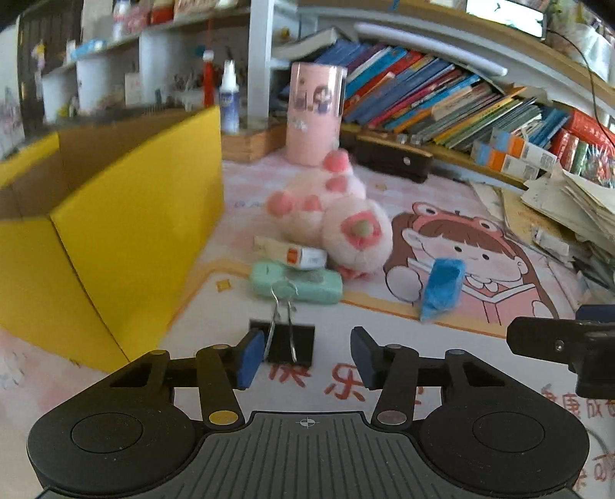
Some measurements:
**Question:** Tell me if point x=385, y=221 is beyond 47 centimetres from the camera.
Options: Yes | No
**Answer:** No

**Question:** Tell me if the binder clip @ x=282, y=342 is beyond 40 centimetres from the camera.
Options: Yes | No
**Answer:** No

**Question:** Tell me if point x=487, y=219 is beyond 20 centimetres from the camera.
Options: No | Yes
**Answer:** Yes

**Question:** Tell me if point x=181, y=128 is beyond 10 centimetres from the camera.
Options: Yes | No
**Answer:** Yes

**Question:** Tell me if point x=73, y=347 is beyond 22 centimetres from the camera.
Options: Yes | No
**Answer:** No

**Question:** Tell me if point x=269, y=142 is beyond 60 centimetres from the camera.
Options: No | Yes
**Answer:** No

